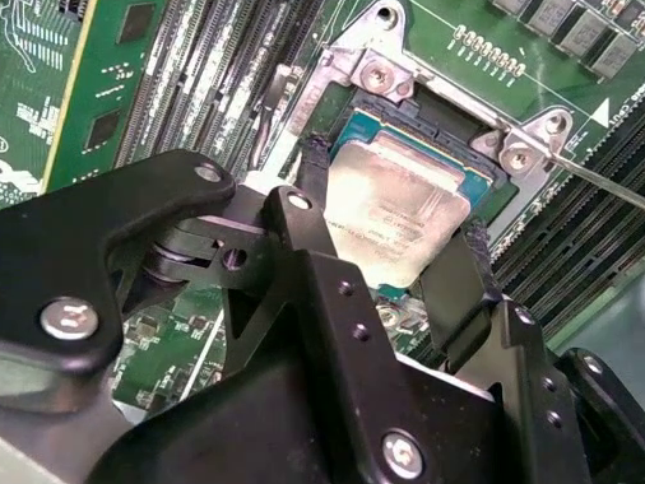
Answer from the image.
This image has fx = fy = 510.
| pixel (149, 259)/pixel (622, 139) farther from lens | pixel (622, 139) |
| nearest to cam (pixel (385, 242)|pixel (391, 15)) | pixel (391, 15) |
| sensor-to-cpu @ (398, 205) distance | 14 cm |
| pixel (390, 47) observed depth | 13 cm |
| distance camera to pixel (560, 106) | 14 cm |
